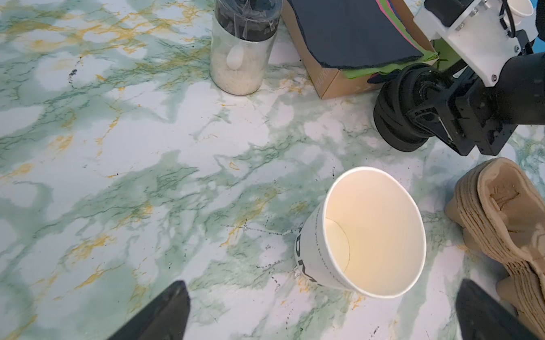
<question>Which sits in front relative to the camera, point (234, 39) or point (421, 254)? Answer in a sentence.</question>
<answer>Looking at point (234, 39) and point (421, 254), what sits nearer the lens is point (421, 254).</answer>
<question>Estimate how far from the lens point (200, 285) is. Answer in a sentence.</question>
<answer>From the lens, point (200, 285) is about 10.3 inches away.</answer>
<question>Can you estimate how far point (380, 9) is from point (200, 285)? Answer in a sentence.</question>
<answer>The straight-line distance between point (200, 285) and point (380, 9) is 17.2 inches.</answer>
